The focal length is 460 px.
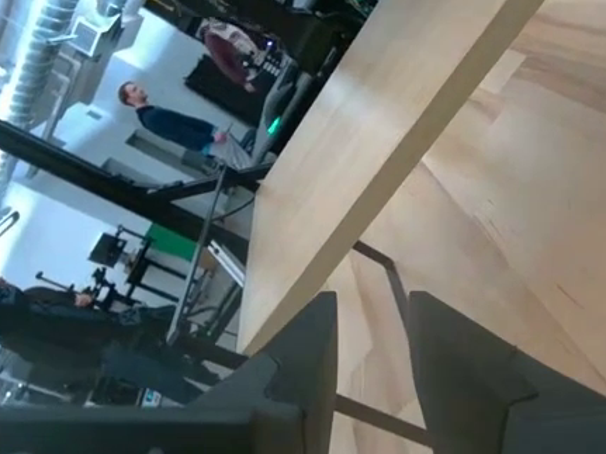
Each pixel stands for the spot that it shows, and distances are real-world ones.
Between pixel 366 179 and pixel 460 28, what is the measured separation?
0.075 metres

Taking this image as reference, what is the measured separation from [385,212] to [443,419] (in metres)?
0.447

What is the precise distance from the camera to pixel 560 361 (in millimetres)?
236

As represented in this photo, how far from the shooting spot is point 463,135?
0.439m

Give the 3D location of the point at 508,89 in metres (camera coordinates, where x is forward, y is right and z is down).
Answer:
(0.402, 0.188, -0.126)

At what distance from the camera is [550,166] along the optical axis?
31.0cm

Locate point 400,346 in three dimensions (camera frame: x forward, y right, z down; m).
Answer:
(0.378, 0.082, 0.100)

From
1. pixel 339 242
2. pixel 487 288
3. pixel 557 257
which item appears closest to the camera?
pixel 339 242

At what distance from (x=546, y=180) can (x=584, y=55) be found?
108mm

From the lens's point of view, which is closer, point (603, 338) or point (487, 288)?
point (603, 338)

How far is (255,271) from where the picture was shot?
0.987 feet

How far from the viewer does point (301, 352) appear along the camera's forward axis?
73 mm

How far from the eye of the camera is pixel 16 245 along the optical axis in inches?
163.49

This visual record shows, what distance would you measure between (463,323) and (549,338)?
8.03 inches

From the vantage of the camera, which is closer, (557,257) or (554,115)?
(557,257)

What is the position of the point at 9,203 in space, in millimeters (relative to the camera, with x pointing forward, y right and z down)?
(4041, -2478, -202)

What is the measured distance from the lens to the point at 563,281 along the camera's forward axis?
0.257m

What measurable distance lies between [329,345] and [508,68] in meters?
0.427

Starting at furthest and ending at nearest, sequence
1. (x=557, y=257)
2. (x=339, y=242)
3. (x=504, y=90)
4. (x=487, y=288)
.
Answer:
(x=504, y=90) → (x=487, y=288) → (x=557, y=257) → (x=339, y=242)

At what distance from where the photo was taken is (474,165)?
0.397m

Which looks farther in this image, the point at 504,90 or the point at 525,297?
the point at 504,90

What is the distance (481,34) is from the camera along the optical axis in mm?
171

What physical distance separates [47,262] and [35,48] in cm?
179.7
